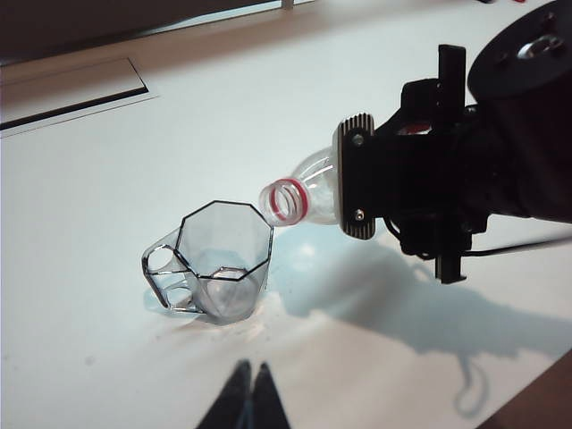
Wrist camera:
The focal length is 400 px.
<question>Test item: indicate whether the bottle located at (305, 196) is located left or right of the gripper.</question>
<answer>right</answer>
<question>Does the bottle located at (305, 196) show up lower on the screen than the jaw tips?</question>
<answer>no</answer>
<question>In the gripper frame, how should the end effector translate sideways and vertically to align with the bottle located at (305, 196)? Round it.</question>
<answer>0.02 meters to the right, 0.04 meters down</answer>
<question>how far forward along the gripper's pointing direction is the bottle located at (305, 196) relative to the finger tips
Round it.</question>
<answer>roughly 0.18 meters</answer>
